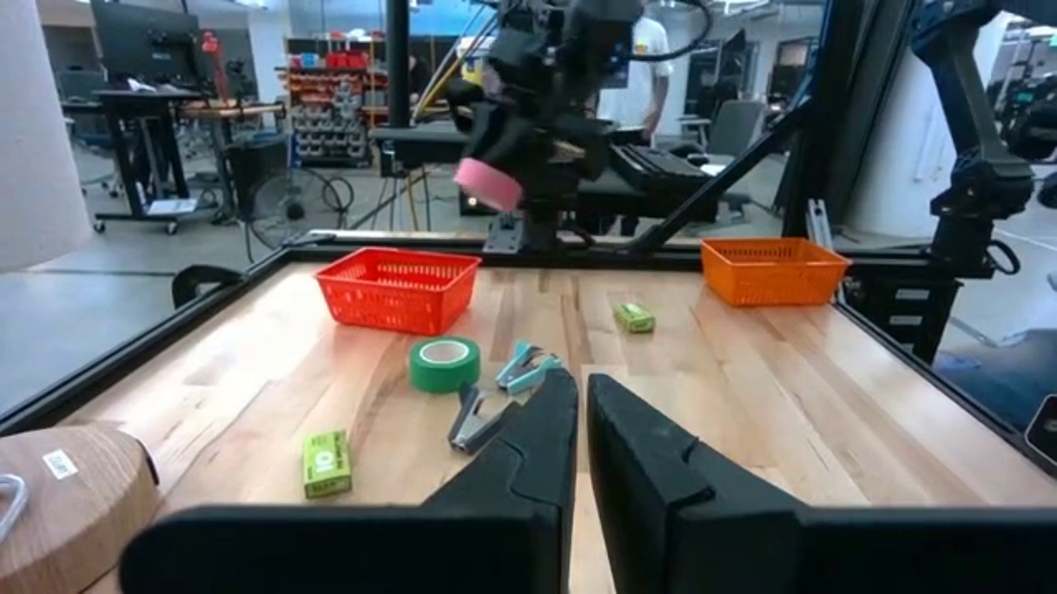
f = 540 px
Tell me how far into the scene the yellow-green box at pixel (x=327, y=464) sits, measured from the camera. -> Roughly 34.1 cm.
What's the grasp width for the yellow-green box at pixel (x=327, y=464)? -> Roughly 2.9 cm.
